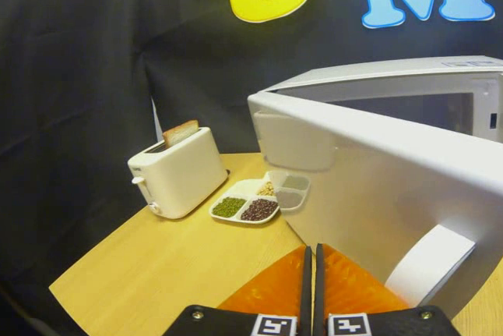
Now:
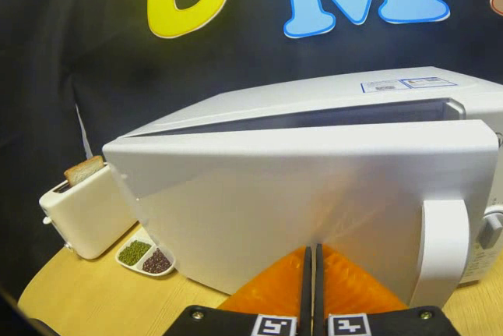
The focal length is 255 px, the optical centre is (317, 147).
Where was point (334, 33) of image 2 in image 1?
[404, 26]
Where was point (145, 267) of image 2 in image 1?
[244, 217]
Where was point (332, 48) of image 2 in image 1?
[402, 38]
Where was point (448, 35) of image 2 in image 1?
[494, 32]
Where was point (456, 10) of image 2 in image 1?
[500, 12]
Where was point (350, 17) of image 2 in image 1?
[417, 14]
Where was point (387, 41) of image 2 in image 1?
[446, 35]
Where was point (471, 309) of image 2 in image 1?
out of view
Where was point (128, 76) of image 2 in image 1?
[209, 56]
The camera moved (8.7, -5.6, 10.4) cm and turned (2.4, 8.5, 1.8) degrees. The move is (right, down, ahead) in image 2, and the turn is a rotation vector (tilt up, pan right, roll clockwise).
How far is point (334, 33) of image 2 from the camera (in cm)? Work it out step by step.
In image 1: (404, 26)
Lens distortion: too large to triangulate
Depth by eye ≈ 47.3 cm
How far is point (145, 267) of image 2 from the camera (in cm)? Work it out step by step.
In image 1: (244, 217)
Lens distortion: too large to triangulate
Depth by eye ≈ 29.9 cm
